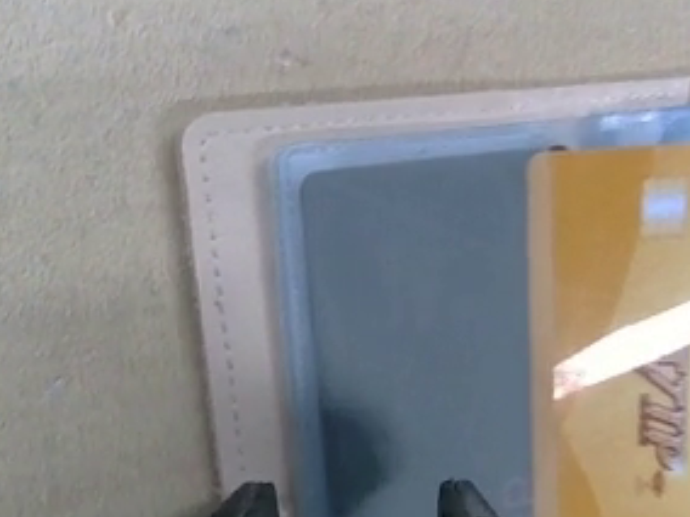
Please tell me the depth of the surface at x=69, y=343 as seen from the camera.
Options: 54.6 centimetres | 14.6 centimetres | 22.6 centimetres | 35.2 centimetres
14.6 centimetres
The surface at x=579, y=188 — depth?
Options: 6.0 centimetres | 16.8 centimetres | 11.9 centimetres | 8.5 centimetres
16.8 centimetres
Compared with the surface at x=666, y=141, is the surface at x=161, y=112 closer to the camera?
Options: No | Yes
Yes
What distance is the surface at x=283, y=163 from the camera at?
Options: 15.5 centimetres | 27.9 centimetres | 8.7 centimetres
15.5 centimetres
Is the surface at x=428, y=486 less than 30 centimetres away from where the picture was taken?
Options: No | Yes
Yes
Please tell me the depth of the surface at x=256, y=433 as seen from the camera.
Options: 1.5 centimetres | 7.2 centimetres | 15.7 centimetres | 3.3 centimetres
15.7 centimetres
